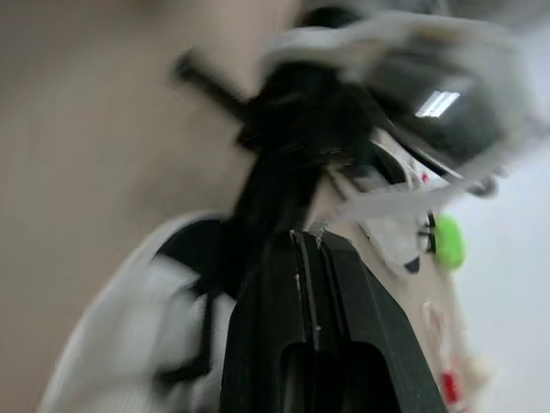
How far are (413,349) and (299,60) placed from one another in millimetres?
106

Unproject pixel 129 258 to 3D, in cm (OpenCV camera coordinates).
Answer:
(-6.0, 2.0, 13.8)

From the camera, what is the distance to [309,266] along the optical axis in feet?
0.235

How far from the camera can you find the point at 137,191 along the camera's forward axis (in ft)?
0.499

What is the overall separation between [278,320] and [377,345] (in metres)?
0.017

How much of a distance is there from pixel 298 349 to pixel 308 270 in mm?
17

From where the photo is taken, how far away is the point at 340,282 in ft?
0.219

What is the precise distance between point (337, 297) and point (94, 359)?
0.091m

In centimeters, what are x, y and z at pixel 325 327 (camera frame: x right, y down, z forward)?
(0.9, 2.1, 6.0)

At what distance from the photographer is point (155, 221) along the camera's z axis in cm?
15.4

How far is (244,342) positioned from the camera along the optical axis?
0.062m

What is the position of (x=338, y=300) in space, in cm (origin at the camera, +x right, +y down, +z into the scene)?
(1.2, 1.7, 6.4)

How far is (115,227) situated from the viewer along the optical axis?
13.9 centimetres

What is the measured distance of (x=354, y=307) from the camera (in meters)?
0.062

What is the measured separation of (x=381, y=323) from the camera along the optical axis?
0.200ft

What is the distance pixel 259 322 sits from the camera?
0.062m
